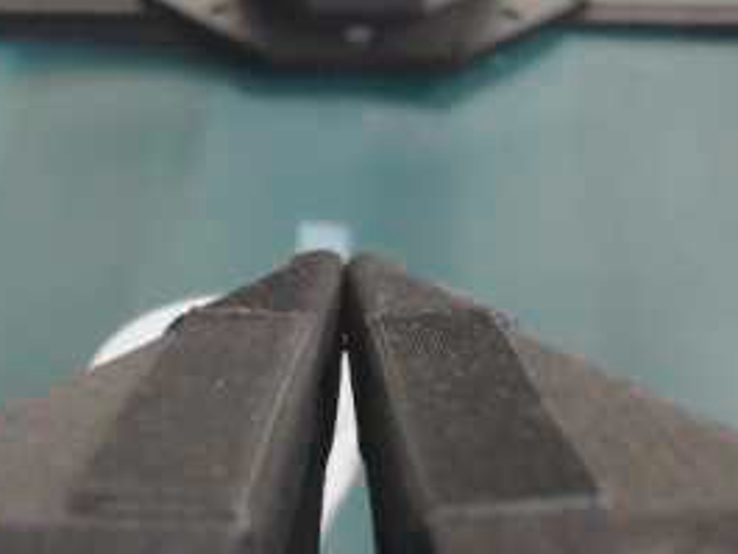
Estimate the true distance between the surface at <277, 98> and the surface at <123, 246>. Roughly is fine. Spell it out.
One hundred twenty millimetres.
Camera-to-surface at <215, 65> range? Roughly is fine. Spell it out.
Seven hundred thirty-nine millimetres.
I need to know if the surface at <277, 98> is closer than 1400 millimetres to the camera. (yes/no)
Yes.
